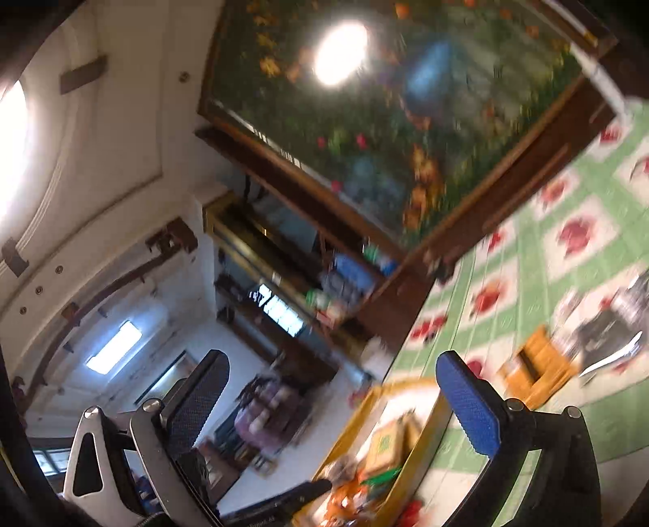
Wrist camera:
Operator: depth of the surface at (391, 408)
(1) 0.24 m
(2) 0.40 m
Robot: 2
Operator: The surface at (452, 163) — depth?
(1) 2.15 m
(2) 0.54 m
(3) 1.08 m
(4) 0.27 m
Robot: 3
Operator: Is the surface at (428, 214) set back farther from the camera than the surface at (142, 379)?
(1) Yes
(2) No
Robot: 2
Operator: What's the as-the-crow-flies distance from the surface at (142, 379) to the surface at (452, 163)?
(1) 16.89 m
(2) 9.89 m
(3) 5.79 m
Robot: 3
Operator: From the surface at (499, 285), how far is the surface at (428, 214)?
(1) 1.82 m
(2) 1.04 m
Robot: 2
Operator: how far away is the surface at (179, 370) from the camera in this shot
(1) 1.96 m
(2) 4.18 m
(3) 8.89 m
Robot: 2
Operator: So which is further, the surface at (262, 369) or the surface at (499, 285)?
(1) the surface at (499, 285)
(2) the surface at (262, 369)
Robot: 2
